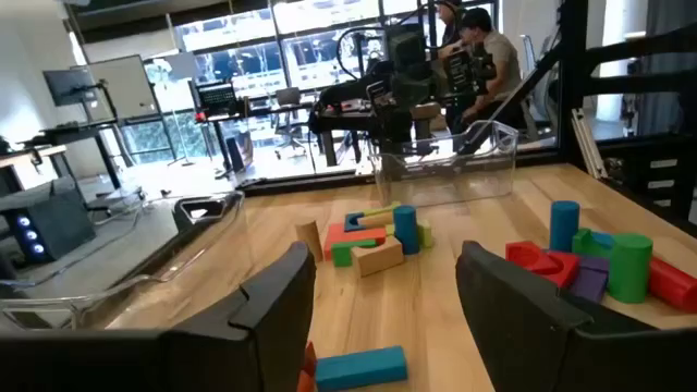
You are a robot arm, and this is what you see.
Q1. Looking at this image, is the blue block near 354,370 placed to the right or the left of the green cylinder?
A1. left

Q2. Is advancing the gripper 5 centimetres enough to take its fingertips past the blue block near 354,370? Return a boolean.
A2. false

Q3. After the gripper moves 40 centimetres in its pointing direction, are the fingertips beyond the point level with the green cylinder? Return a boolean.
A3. true

